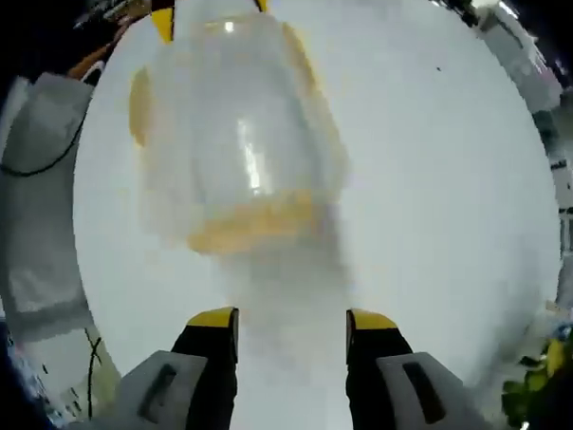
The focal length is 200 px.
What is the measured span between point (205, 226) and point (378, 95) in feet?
0.696

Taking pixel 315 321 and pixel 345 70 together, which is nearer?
pixel 315 321

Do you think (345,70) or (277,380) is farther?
(345,70)

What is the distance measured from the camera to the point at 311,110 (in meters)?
0.166

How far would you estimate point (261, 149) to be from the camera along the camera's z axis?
163 millimetres

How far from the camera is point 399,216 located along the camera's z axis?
0.157 m

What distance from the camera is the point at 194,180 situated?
16.2 cm

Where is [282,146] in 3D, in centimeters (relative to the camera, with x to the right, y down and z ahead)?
(-0.4, -5.8, 16.3)

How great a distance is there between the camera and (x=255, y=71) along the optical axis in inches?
6.75

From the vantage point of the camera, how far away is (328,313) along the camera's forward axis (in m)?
0.150

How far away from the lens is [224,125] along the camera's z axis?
0.545 ft

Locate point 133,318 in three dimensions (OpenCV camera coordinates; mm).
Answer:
(-169, 111, 150)

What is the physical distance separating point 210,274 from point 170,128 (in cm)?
15.1

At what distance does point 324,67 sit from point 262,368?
309 mm

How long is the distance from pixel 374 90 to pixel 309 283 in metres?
0.202

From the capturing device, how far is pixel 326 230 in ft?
0.514

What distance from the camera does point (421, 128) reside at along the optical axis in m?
0.164

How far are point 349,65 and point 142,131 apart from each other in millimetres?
242

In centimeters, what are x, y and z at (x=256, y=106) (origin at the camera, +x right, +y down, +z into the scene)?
(-2.8, -10.2, 16.7)

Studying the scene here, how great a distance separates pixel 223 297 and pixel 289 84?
8.13 inches
